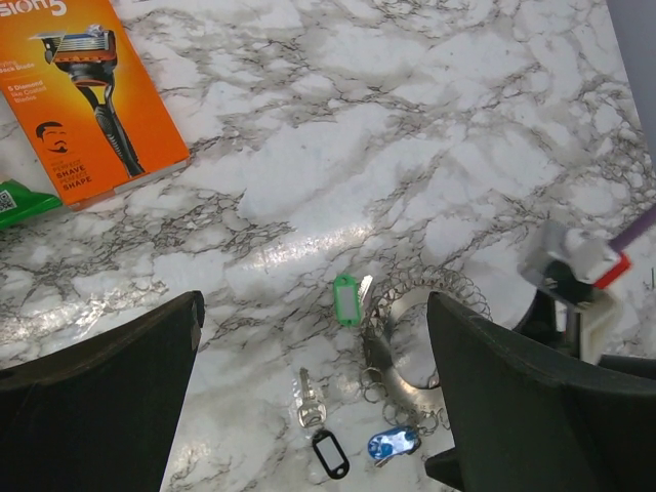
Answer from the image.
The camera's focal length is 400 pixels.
How long is the blue-tagged key at pixel <393, 443>, measured along its longest visible side?
5.1 centimeters.
I'm about to grab the blue-tagged key at pixel <393, 443>. How wide is it?
2.4 centimeters.
How much distance lies between the green-tagged key at pixel <344, 287> and the blue-tagged key at pixel <393, 443>, point to point?
15.7 centimeters.
